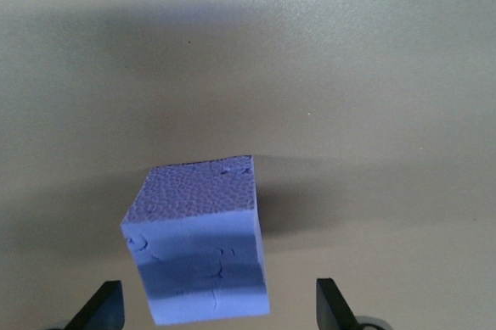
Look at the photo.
Q: left or right to line up w/ the purple block?
A: left
Q: What's the vertical misalignment between the gripper heading and the purple block, seen in the wrist cam, in cm?
A: 3.8 centimeters up
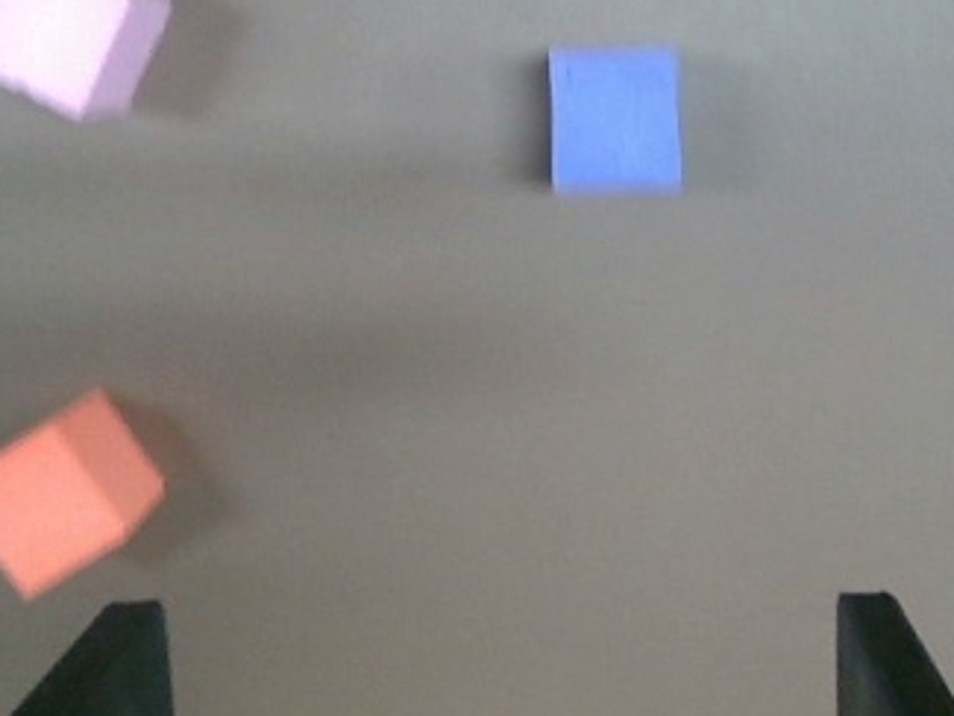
Q: left or right to line up w/ the light blue block at <612, 92>?
A: right
Q: What's the vertical misalignment between the gripper heading and the light blue block at <612, 92>, seen in the wrist cam, in cm?
A: 6.6 centimeters up
